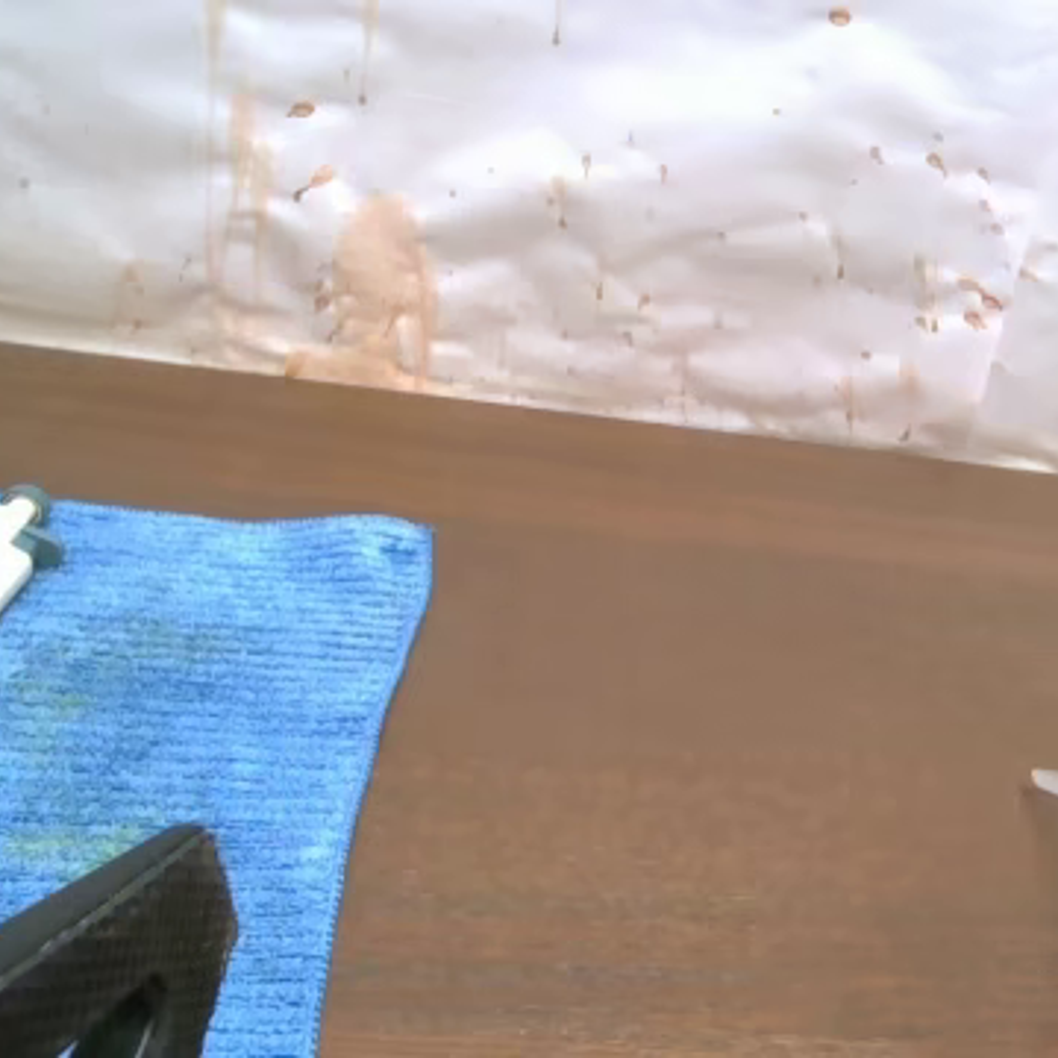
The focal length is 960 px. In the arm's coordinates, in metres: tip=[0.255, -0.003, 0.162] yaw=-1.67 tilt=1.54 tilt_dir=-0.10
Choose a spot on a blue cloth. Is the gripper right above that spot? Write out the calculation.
Blue cloth: pixel (168, 692)
Spot straight below the gripper: below the image
Error right in the image ≈ -0.160 m
Error up in the image ≈ 0.193 m
Image right, in the arm's axes = (cos(yaw), sin(yaw)) = (cos(-1.67), sin(-1.67)) = (-0.099, -0.995)
Image up, in the arm's axes = (-sin(yaw), cos(yaw)) = (0.995, -0.099)
Move = error right × image right + error up × image up = -0.160 × (-0.099, -0.995) + 0.193 × (0.995, -0.099) = (0.208, 0.140) m
Goal = tip + move = (0.255, -0.003) + (0.208, 0.140) = (0.463, 0.137) m
Distance to move = √(0.208² + 0.140²) = 0.251 m
Lined up (within 0.02 m)? 0.251 ≥ 0.02, so no
